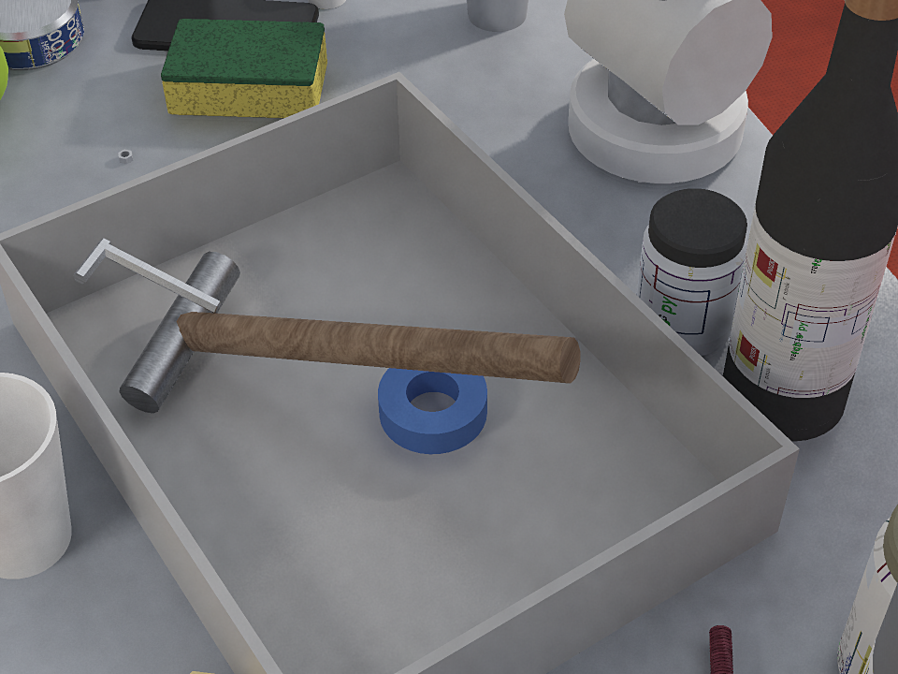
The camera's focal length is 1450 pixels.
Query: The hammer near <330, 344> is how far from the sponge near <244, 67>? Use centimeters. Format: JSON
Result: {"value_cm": 32.1}
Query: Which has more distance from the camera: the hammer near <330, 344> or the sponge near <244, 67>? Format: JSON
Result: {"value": "sponge"}
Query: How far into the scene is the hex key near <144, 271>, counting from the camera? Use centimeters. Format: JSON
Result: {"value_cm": 88.5}
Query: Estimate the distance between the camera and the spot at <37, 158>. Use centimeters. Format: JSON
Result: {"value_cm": 106.0}
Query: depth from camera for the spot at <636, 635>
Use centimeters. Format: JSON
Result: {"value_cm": 78.2}
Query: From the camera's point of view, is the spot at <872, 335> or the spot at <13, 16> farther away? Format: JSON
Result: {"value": "spot at <13, 16>"}
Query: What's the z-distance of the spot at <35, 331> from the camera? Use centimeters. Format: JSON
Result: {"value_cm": 87.4}
